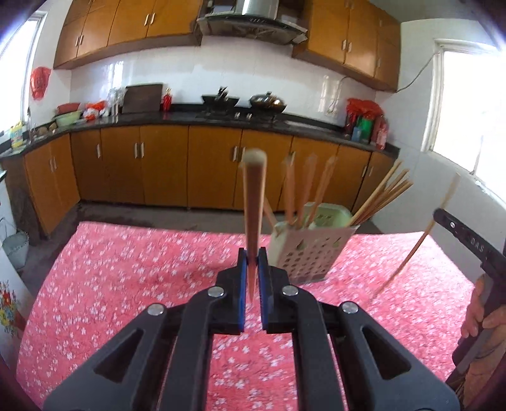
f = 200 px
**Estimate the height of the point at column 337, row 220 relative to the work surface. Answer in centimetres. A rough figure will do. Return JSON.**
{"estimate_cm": 12}

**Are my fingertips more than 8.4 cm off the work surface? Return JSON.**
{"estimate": true}

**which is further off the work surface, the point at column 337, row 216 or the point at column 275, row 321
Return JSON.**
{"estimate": "point at column 275, row 321"}

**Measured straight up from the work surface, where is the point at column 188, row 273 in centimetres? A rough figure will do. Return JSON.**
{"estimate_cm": 0}

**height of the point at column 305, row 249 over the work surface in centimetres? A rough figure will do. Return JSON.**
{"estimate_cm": 9}

